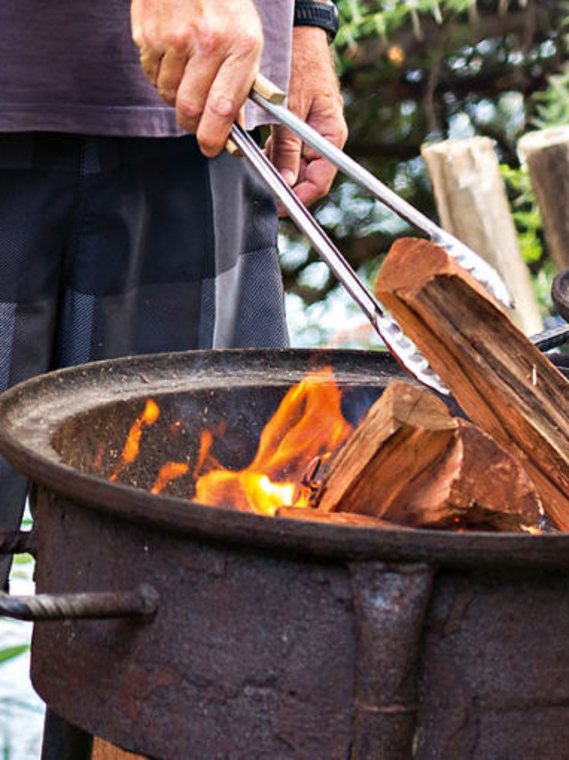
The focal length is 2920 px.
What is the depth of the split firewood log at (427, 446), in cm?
230.6
